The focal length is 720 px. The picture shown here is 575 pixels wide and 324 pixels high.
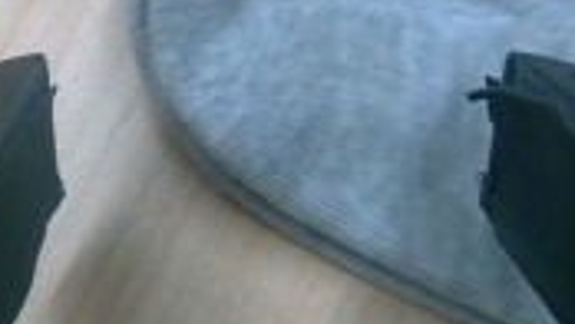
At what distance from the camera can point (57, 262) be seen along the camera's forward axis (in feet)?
0.364

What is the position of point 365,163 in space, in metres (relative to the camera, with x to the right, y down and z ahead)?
(0.011, 0.000, 0.103)

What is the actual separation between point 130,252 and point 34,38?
4.5 cm

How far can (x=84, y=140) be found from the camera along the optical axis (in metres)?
0.120

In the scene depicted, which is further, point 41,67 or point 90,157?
point 90,157

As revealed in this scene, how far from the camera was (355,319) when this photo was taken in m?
0.112

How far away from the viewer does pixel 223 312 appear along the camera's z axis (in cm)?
11.0

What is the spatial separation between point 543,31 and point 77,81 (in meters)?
0.078

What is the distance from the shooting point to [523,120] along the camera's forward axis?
0.281 ft

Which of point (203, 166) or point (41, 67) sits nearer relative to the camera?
point (41, 67)

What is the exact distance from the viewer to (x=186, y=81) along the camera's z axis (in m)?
0.105

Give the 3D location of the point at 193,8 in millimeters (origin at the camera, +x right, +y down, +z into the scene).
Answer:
(-14, -23, 107)

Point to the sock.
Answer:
(454, 24)

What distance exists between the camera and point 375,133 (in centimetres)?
10.4

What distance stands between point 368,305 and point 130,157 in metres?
0.045

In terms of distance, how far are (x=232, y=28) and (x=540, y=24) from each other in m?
0.049

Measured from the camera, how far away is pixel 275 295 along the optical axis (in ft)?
0.367
